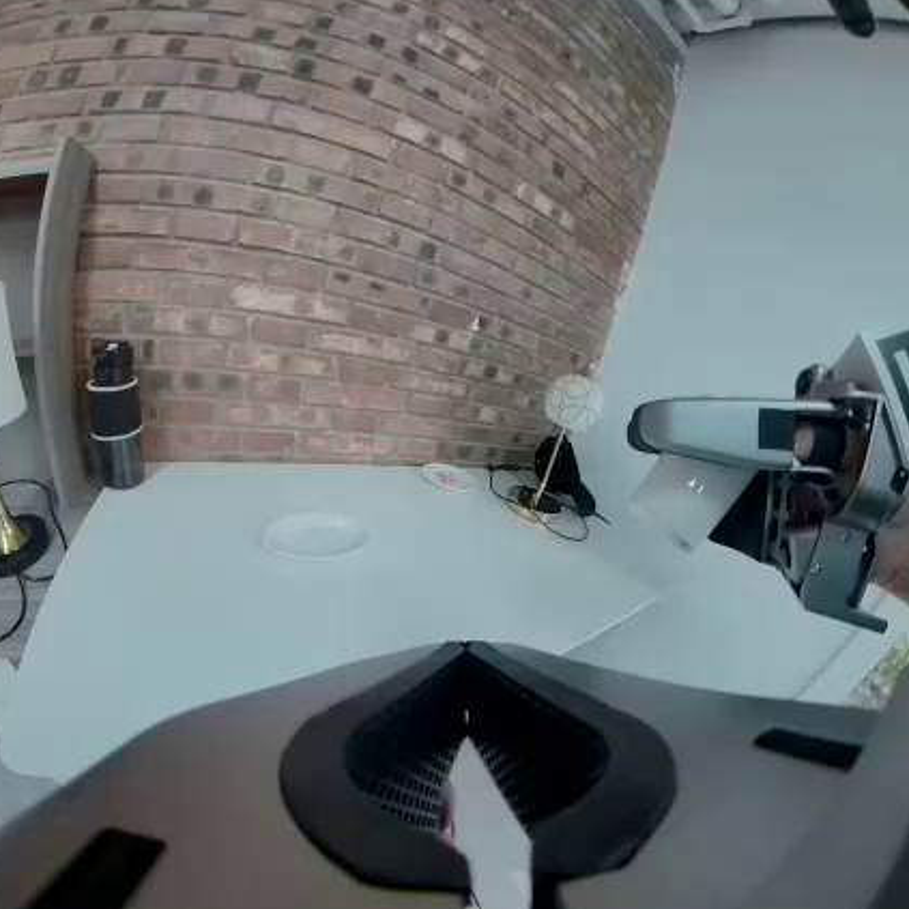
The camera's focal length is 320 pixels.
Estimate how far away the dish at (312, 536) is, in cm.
52.5
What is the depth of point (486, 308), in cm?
75.6
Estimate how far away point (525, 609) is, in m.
0.508
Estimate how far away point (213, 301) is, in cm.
46.4
